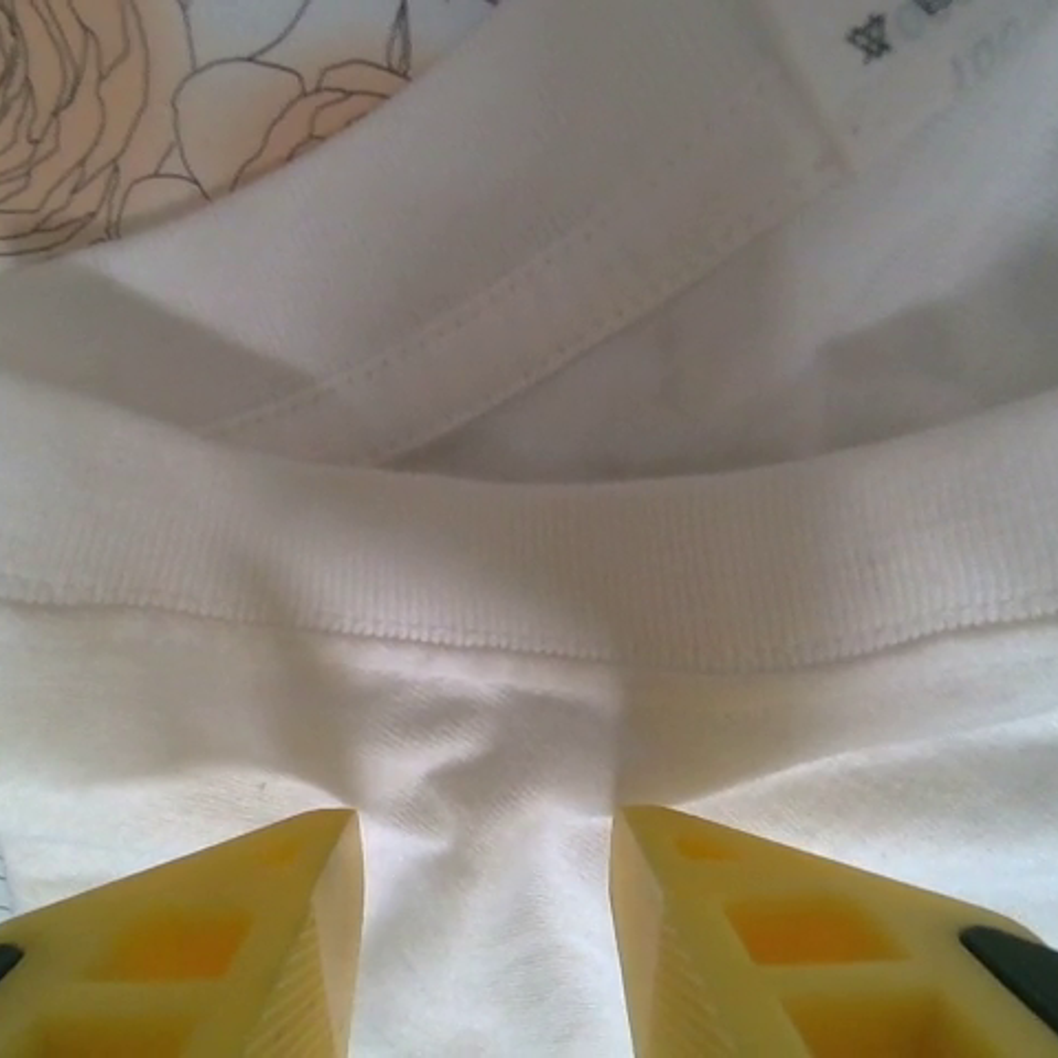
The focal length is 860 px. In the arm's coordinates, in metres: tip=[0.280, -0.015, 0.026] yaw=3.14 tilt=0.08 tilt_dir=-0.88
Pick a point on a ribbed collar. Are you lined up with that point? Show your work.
Ribbed collar: pixel (488, 560)
Spot straight below the gripper: (493, 772)
Offset right in the image ~ -0.001 m
Offset up in the image ~ 0.027 m
Image right, in the arm's axes = (cos(yaw), sin(yaw)) = (cos(3.14), sin(3.14)) = (-1.000, 0.002)
Image up, in the arm's axes = (-sin(yaw), cos(yaw)) = (-0.002, -1.000)
Move = offset right * image right + offset up * image up = -0.001 * (-1.000, 0.002) + 0.027 * (-0.002, -1.000) = (0.001, -0.027) m
Target = tip + move = (0.280, -0.015) + (0.001, -0.027) = (0.281, -0.042) m
Length of the move = sqrt(0.001**2 + (-0.027)**2) = 0.027 m
Lined up (within 0.02 m)? 0.027 >= 0.02, so no
